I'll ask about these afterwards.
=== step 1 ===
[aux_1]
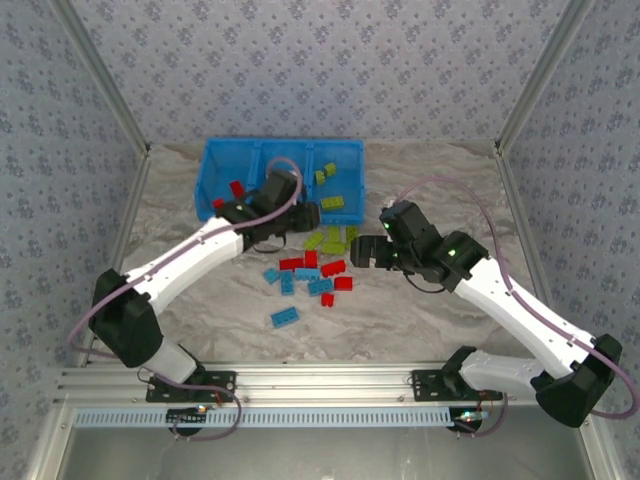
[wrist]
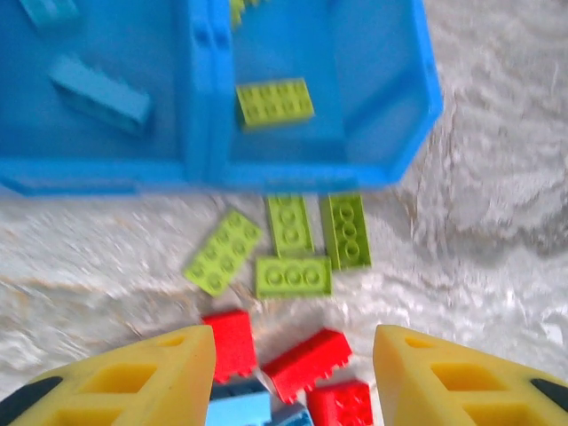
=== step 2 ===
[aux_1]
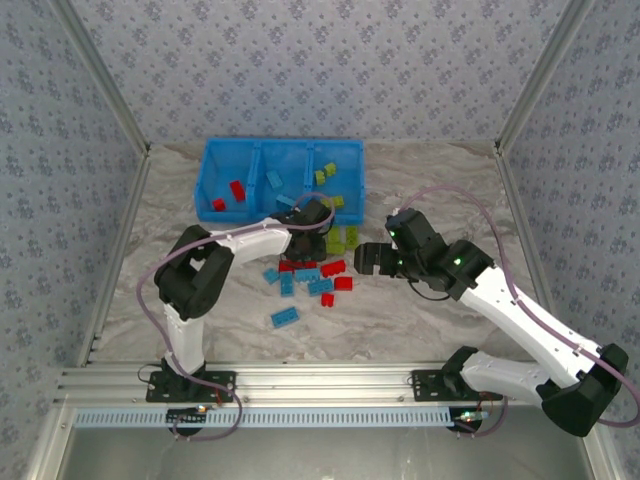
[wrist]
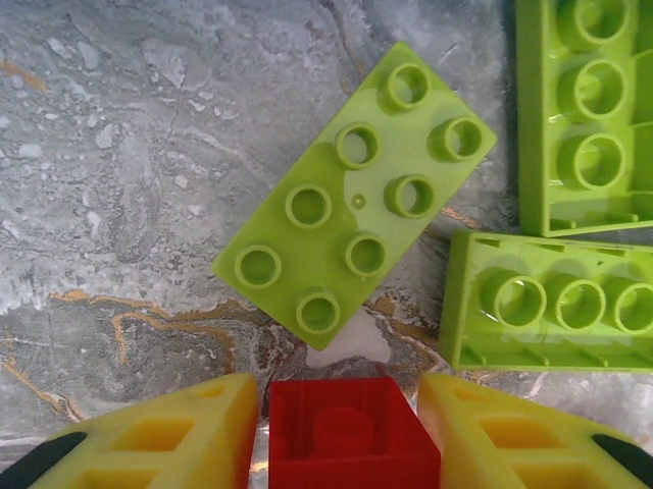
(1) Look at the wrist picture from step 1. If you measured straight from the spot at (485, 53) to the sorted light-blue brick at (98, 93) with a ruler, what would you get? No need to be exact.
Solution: About 44 centimeters.
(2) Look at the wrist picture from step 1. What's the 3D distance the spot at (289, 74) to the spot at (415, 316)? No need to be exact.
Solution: Just about 26 centimeters.
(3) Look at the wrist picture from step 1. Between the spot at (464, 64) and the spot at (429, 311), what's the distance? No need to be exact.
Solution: Approximately 30 centimeters.
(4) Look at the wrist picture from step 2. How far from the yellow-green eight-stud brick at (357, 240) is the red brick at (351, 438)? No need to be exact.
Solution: Just about 4 centimeters.
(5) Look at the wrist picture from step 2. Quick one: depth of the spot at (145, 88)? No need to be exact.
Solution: About 9 centimeters from the camera.
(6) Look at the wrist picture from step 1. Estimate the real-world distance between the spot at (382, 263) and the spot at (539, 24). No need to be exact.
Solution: Somewhere around 44 centimeters.
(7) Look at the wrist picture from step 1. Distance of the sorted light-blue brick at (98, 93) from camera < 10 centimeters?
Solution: no
